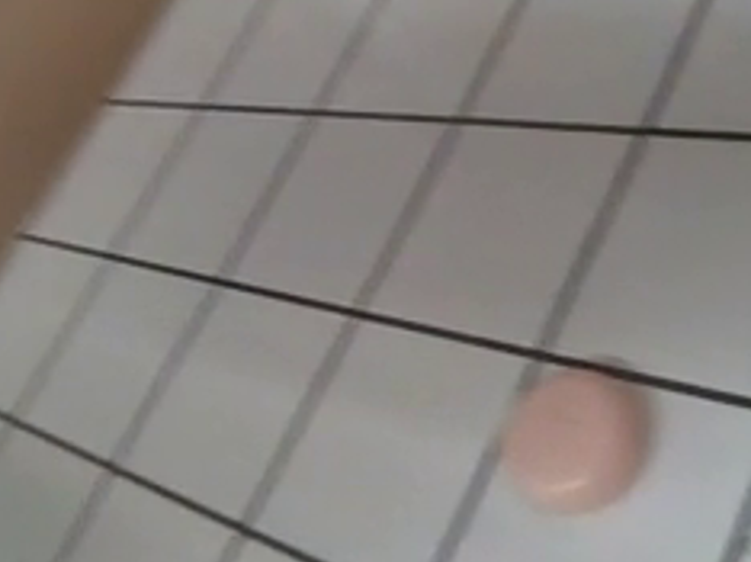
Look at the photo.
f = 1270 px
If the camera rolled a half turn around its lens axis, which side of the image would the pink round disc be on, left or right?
left
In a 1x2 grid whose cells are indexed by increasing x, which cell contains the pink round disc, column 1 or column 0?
column 1
